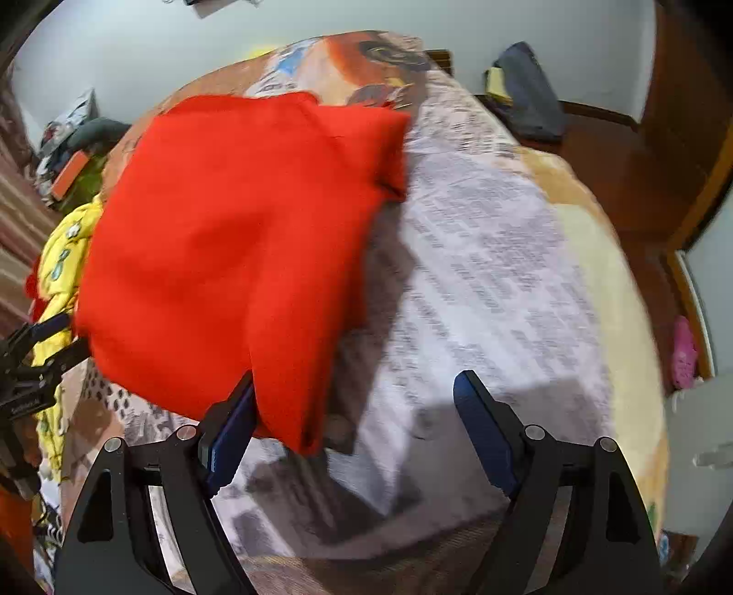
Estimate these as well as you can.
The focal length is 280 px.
Query: How far from the camera would you say pixel x=368, y=289 is? Use mm. Digits only.
Result: 156
Query: For this image, determine the depth of pixel x=418, y=478. Use mm. Digits only.
Result: 101
Query: does pixel x=520, y=341 exceed 200 millimetres in distance from the camera
Result: No
Query: What's the camera depth reading for pixel x=564, y=291? Use mm. Digits only.
Result: 122
